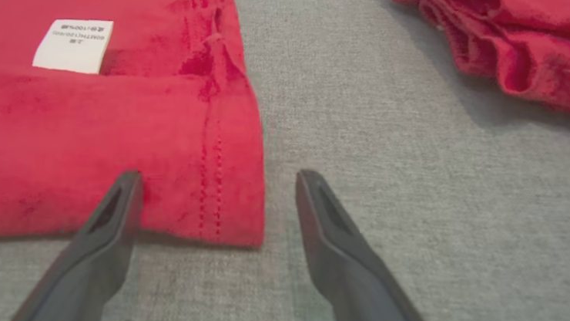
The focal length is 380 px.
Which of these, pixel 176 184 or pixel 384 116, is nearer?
pixel 176 184

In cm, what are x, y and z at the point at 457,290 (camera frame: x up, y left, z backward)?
(-3.5, -4.5, -11.3)

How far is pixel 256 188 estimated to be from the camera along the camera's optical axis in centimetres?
10.8

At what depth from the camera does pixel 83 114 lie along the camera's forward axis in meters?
0.116

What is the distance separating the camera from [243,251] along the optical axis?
0.110 meters

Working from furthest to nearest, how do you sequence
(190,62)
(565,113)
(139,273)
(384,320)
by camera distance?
(565,113)
(190,62)
(139,273)
(384,320)

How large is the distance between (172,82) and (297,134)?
0.050 meters

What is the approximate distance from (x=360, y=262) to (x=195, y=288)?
0.046 meters

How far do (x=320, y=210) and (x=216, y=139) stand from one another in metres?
0.038

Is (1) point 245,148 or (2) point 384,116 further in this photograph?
(2) point 384,116

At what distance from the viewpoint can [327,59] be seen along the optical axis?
0.611 feet

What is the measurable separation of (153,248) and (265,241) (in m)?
0.033

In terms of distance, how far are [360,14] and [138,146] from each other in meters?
0.168

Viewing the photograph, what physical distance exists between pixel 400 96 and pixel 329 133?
0.042 m

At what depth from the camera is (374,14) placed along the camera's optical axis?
229 millimetres

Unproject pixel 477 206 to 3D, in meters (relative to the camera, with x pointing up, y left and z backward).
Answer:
(-0.014, -0.060, -0.134)

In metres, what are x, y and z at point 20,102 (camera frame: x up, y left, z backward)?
(0.020, 0.091, -0.118)

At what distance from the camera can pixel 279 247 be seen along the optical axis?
0.113 metres

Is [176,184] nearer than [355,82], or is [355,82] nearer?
[176,184]

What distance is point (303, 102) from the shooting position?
160mm

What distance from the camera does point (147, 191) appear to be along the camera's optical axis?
105 millimetres

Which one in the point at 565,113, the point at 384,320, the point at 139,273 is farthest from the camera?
the point at 565,113

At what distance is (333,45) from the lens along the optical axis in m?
0.197
